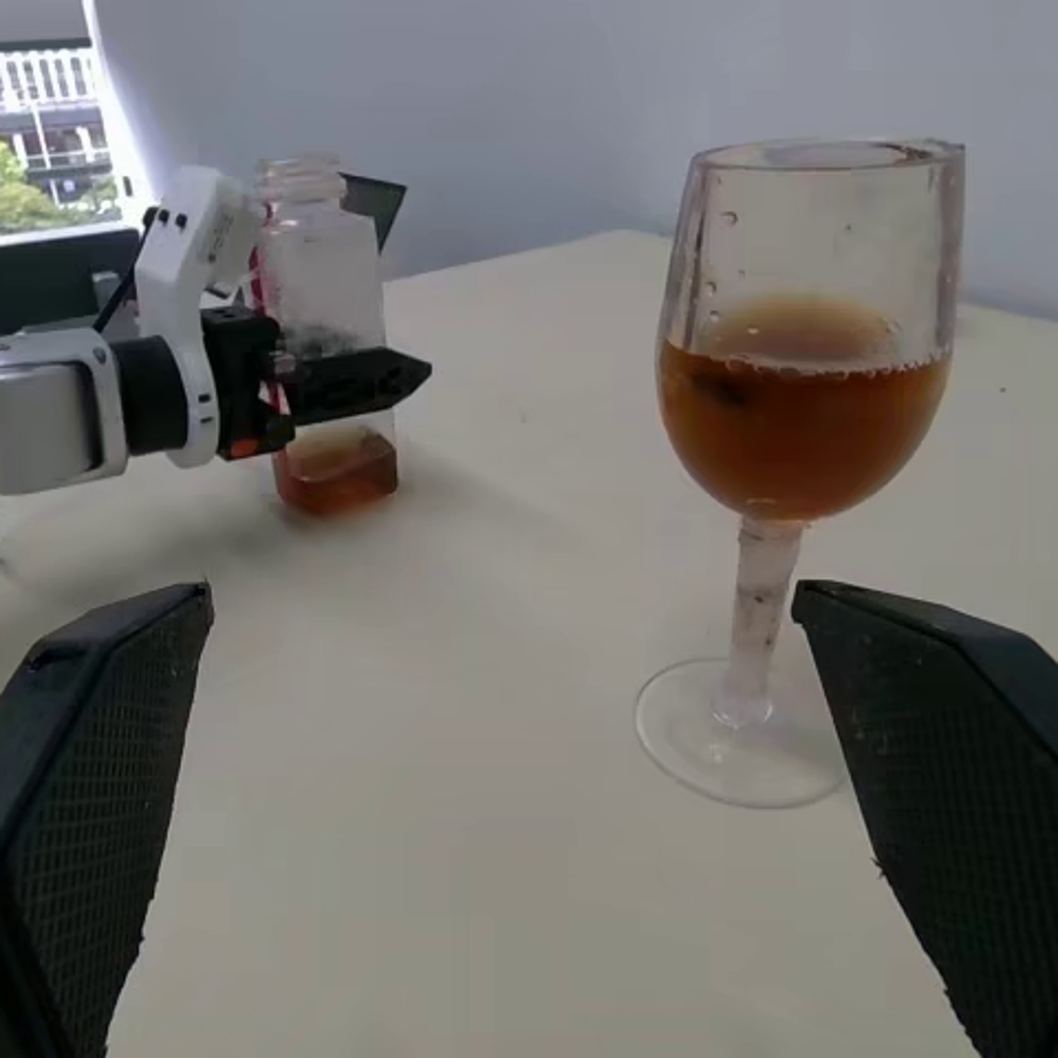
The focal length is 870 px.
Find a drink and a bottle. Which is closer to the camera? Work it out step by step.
Drink: at (796, 413), depth ≈ 19.5 cm
Bottle: at (318, 285), depth ≈ 37.2 cm
Comparison: 19.5 < 37.2
Answer: drink
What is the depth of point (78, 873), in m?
0.065
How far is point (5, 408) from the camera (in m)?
0.315
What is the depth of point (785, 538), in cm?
23.3
